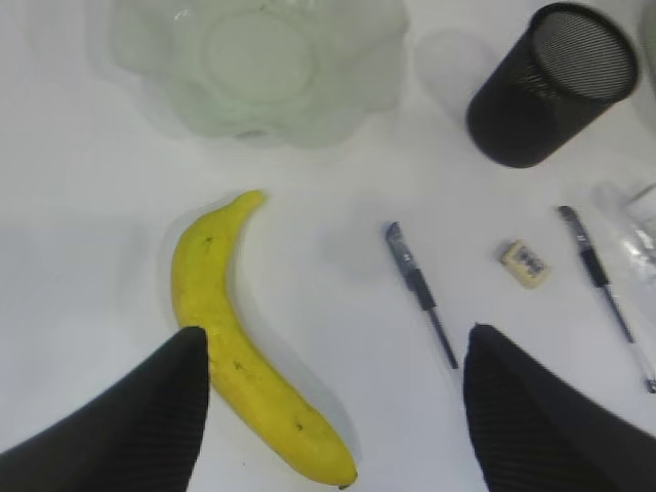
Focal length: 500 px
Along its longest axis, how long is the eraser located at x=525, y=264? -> roughly 3.6 cm
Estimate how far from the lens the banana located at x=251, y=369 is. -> roughly 29.6 cm
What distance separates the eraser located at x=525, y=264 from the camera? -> roughly 38.5 cm
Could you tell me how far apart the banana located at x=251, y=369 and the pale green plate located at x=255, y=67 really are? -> roughly 23.9 cm
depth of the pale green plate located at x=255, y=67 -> roughly 40.5 cm
